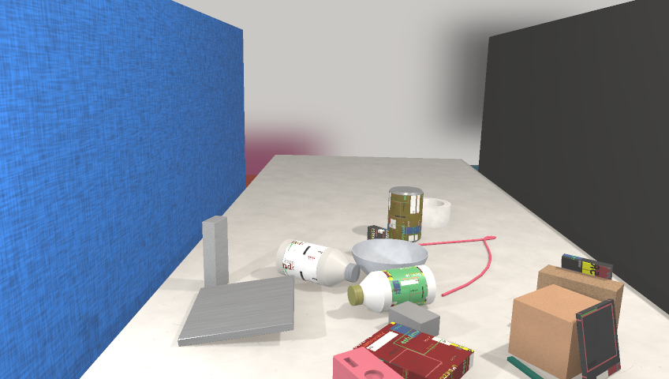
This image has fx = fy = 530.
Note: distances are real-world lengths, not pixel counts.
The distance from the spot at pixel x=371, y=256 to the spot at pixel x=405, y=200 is 19 cm.
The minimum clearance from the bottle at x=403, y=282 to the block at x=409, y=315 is 1 cm.
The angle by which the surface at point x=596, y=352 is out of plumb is 13 deg.
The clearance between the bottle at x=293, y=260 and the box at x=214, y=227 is 8 cm.
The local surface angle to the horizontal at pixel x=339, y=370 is 90 deg.
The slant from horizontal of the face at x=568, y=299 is 0 deg.
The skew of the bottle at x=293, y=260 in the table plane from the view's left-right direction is 32 deg.
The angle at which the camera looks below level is 13 deg.
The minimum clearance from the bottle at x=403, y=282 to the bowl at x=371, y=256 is 1 cm.
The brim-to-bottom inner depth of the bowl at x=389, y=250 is 5 cm.
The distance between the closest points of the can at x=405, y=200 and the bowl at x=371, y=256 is 14 cm.
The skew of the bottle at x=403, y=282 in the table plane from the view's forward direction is 67 deg.
